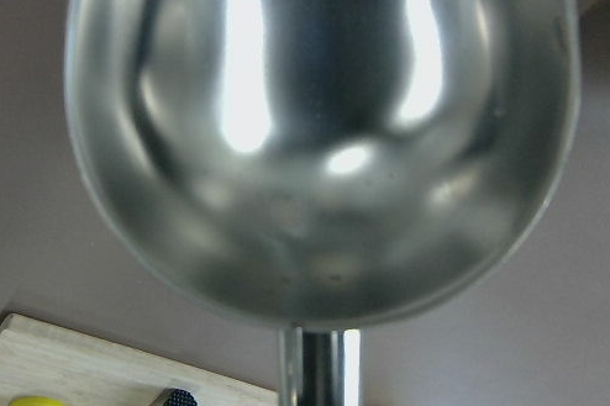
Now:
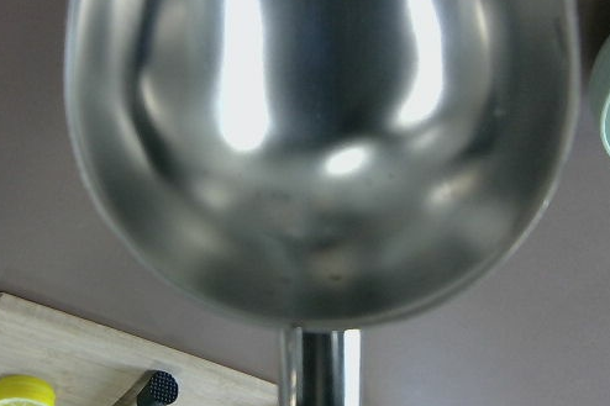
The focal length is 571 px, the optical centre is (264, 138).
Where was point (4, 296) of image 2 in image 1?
[15, 317]
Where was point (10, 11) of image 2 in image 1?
[11, 23]
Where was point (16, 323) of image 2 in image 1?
[28, 345]
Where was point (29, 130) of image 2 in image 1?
[35, 146]
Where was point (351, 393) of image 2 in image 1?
on the gripper
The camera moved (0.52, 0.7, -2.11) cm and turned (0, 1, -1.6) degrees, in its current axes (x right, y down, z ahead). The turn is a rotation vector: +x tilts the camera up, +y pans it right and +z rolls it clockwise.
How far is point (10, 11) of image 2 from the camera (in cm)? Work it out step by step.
Same point in image 1: (11, 23)
Lens distortion: small
With the camera's turn undone = (11, 23) rotated by (0, -1, 1.6) degrees = (2, 15)
Shift in x = 2 - 10 = -8 px, too small to triangulate
Depth by eye ~ 34.4 cm
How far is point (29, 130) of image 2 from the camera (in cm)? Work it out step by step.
Same point in image 1: (35, 146)
Lens distortion: small
With the camera's turn undone = (35, 146) rotated by (0, -1, 1.6) degrees = (23, 139)
Shift in y = 139 - 130 = 9 px, too small to triangulate
Depth by eye ~ 39.8 cm
